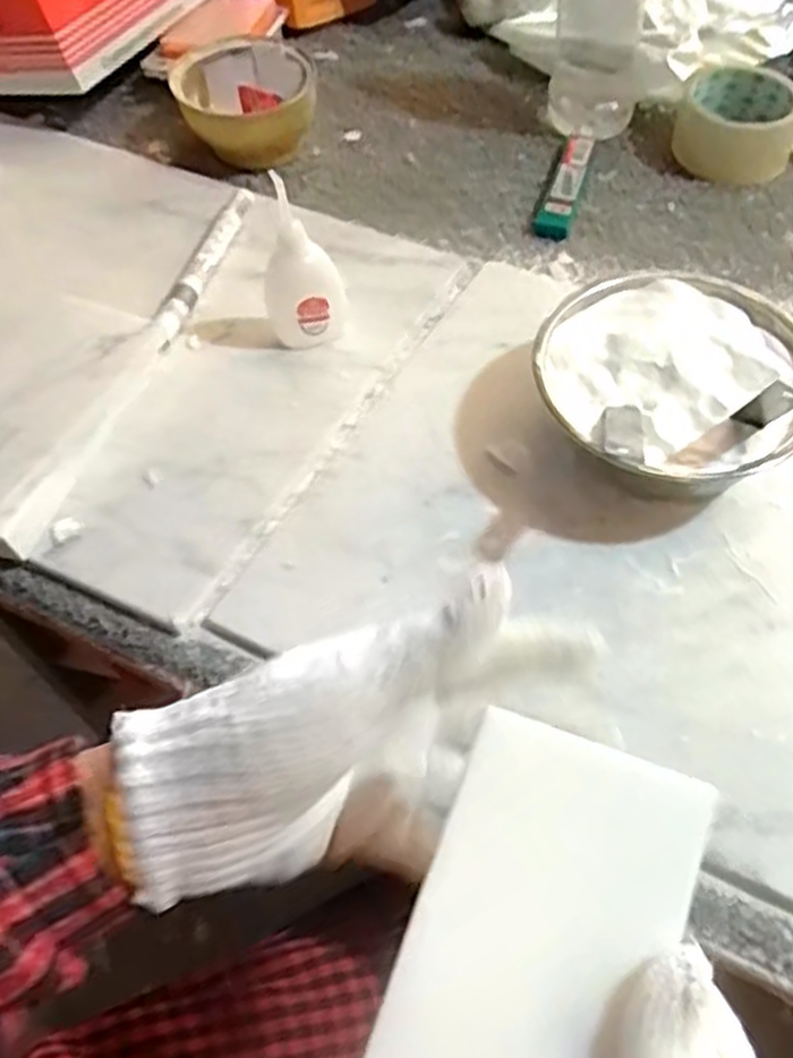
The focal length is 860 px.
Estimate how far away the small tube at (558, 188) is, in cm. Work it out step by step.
Opposite edges: (581, 134), (546, 238)
Physical size ≈ 8.0 cm
Size in pixels = √((581 - 546)² + (238 - 134)²) = 110 px
Depth = focal length · physical size / size in pixels = 860 · 8.0 / 110 = 62.5 cm
